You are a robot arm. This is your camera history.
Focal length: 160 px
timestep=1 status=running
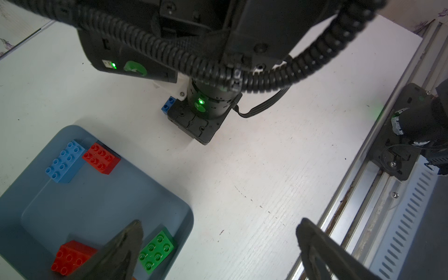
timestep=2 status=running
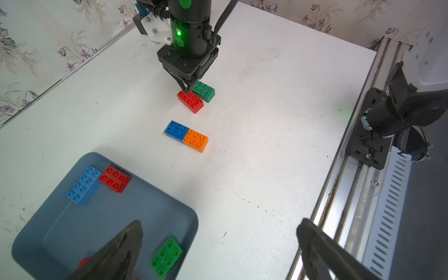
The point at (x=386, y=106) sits 311 mm from the camera.
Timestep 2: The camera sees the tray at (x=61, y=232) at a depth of 298 mm.
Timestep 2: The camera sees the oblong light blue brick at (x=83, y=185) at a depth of 313 mm.
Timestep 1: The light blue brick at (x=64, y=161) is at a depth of 272 mm.
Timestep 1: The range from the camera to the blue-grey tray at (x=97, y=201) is 273 mm.
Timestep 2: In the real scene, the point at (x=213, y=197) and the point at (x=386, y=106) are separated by 384 mm, point to point.
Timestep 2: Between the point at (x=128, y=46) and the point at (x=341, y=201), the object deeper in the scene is the point at (x=128, y=46).
